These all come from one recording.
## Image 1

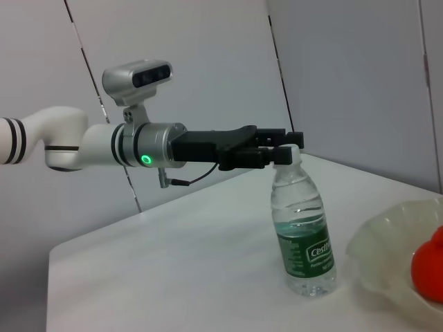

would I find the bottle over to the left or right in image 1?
right
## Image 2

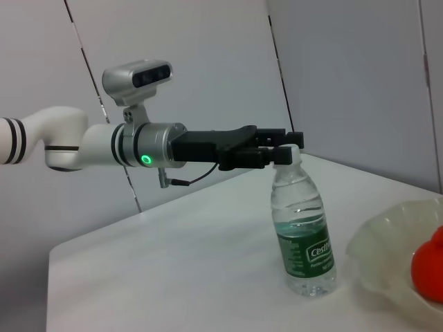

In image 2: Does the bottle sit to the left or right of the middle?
right
